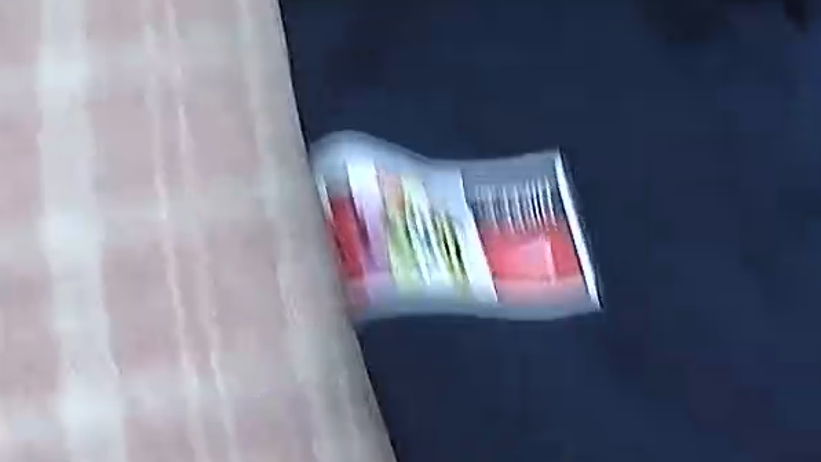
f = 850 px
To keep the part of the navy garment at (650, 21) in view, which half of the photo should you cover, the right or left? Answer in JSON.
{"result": "left"}
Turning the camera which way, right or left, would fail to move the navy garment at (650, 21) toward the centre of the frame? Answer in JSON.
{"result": "left"}
